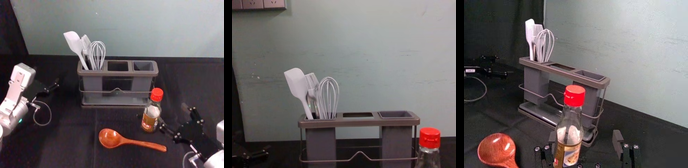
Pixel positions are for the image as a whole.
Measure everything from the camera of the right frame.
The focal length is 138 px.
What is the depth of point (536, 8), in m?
0.899
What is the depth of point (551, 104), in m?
0.482
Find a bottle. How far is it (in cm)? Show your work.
Pixel: (570, 135)
Edges: (556, 125), (582, 127)
Span in pixels = √((582 − 556)² + (127 − 125)²) = 26 px
Actual span ≈ 4.1 cm
Distance = focal length × actual span / span in pixels = 138 × 4.1 / 26 = 21.8 cm
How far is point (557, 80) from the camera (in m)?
1.056
